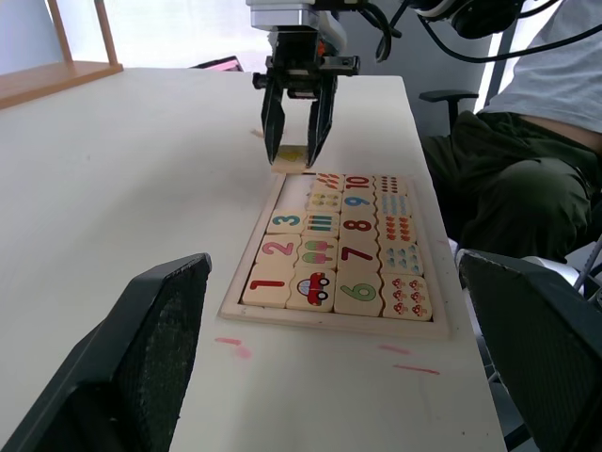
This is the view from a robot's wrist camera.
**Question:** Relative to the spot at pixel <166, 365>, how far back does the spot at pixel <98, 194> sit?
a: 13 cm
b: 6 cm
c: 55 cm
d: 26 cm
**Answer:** d: 26 cm

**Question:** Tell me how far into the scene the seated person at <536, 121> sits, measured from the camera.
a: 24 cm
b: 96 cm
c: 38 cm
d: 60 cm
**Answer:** b: 96 cm

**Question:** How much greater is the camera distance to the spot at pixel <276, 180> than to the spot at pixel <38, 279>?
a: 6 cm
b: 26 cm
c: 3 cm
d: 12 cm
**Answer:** d: 12 cm

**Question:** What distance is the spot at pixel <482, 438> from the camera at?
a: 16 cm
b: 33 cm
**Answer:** a: 16 cm

